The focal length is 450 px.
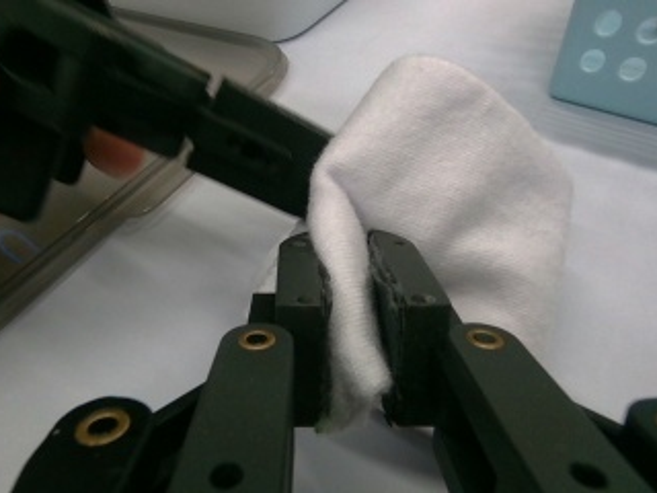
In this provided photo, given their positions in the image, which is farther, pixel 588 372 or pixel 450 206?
pixel 588 372

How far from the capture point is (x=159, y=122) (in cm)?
10.4

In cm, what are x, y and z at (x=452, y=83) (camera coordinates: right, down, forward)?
(2.5, -3.3, 9.2)

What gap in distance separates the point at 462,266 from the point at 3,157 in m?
0.110

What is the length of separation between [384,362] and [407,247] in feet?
0.080

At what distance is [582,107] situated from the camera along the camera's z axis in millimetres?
209

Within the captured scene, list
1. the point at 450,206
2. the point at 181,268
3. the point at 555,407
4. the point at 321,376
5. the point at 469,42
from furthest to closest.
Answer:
the point at 469,42 → the point at 181,268 → the point at 450,206 → the point at 321,376 → the point at 555,407

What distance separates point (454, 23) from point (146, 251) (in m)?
0.227

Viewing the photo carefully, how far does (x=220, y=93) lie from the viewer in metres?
0.110

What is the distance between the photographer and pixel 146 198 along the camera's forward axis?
18.0 cm

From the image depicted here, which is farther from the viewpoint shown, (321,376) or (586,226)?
(586,226)

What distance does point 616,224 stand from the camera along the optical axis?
16.1cm

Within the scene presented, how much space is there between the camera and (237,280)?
153 millimetres

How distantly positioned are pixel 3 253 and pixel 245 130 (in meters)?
0.115

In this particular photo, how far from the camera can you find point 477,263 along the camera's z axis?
0.097 meters

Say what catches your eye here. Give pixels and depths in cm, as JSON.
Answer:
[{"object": "sock", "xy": [456, 175], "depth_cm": 9.5}]

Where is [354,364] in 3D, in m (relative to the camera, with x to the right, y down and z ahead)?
(0.004, 0.020, 0.075)

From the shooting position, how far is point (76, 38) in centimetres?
7.9
